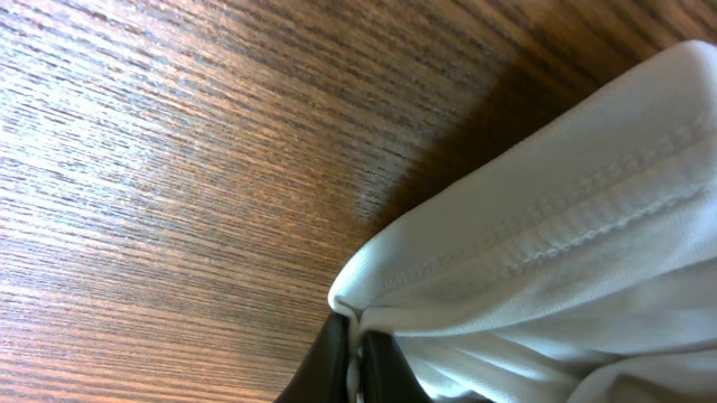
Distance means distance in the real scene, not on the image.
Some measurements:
From pixel (588, 315) to pixel (532, 217) it is 4 cm.
Measured from the camera, pixel (588, 315) is 9 cm away.
The camera sees pixel (324, 334) at a depth of 8 cm.
The distance between the camera and pixel (670, 243) comes out to 8 cm.
Looking through the camera, pixel (301, 86) is about 6 cm away.
Judging by eye, pixel (473, 261) is 8 cm from the camera.
The depth of pixel (532, 217) is 8 cm.
Pixel (18, 269) appears at a camera distance of 8 cm.
